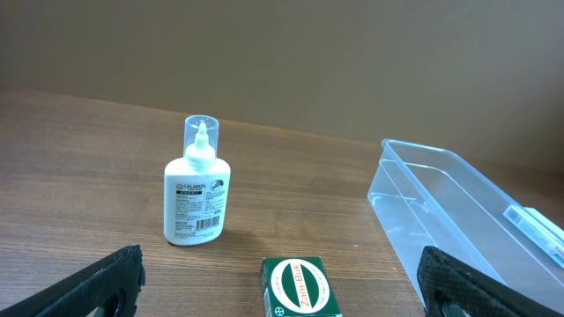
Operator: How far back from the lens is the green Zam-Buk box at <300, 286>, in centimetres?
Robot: It's 26 cm away.
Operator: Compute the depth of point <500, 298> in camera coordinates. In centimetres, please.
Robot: Its depth is about 6 cm.
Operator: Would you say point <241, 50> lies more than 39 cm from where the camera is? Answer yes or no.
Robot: yes
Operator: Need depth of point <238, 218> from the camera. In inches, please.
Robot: The camera is 14 in from point <238, 218>.
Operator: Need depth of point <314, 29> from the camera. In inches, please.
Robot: About 21 in from the camera.
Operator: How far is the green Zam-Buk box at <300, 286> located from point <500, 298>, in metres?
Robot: I get 0.22 m.
